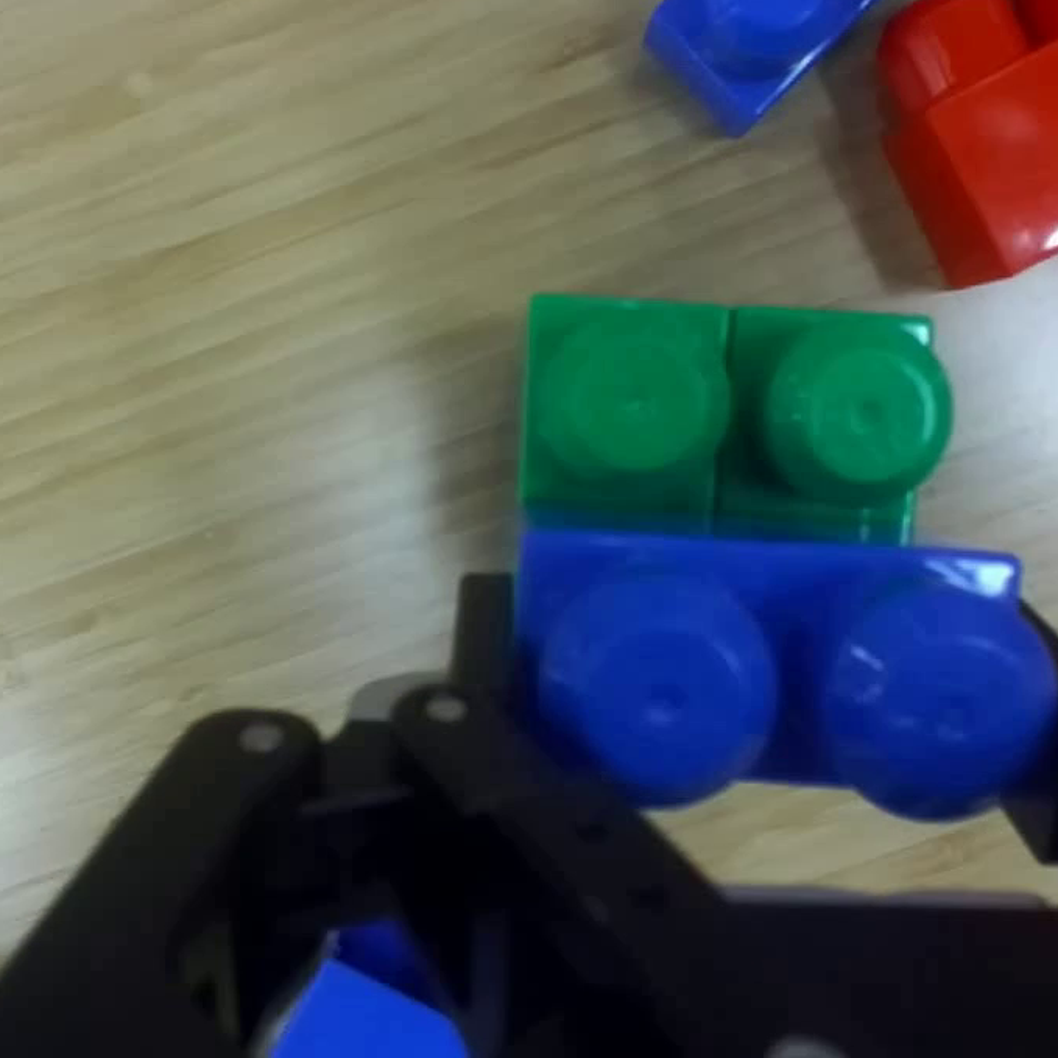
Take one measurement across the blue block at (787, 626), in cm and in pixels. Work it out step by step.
True size ≈ 3.2 cm
Edges: (780, 780), (792, 542)
Apparent size = √((792 - 780)² + (780 - 542)²) = 238 px
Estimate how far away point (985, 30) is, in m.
0.225
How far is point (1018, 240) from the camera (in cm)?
22.5
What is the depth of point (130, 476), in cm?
26.5
